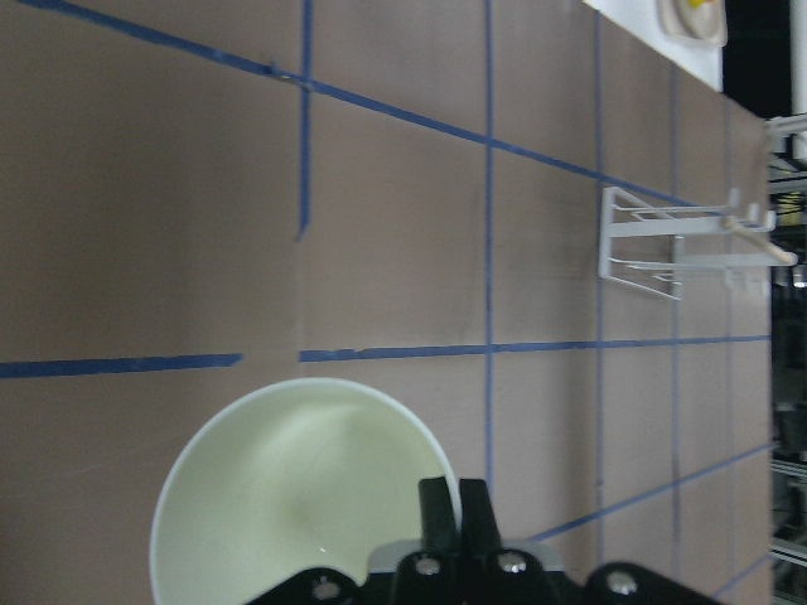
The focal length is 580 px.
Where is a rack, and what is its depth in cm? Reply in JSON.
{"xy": [632, 221], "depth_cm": 88.6}
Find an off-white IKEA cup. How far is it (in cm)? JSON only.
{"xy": [298, 479], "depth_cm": 20.4}
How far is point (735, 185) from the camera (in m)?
1.160
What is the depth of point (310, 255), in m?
0.512
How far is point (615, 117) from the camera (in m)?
0.849
